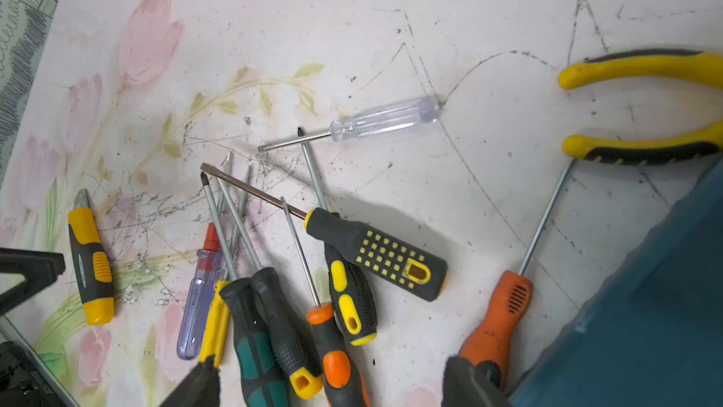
Q1. Horizontally speaking, is the storage box at pixel (676, 309) right of the tool tip? True or false?
A1. True

Q2. Left/right offset of the yellow-and-black utility knife at pixel (91, 266) with respect to the end effector? Answer in a sentence.
A2. It's 9.5 inches to the left.

Q3. Compute the lateral displacement of the orange-handled screwdriver at pixel (495, 324) from the center of the fingertips. Tell me briefly.
A3. Best guess: 3.6 inches to the right.

Q4. Tool tip moves 1 inch along its heading. Still short of the orange-handled screwdriver at pixel (495, 324) afterwards? True or false?
A4. True

Q5. How far forward until the jaws are level with the yellow-and-black utility knife at pixel (91, 266)? Tell me briefly.
A5. 8.0 inches or so.

Q6. how far is the storage box at pixel (676, 309) in front of gripper along the direction its pointing
Tell me briefly.
A6. Approximately 2.3 inches.

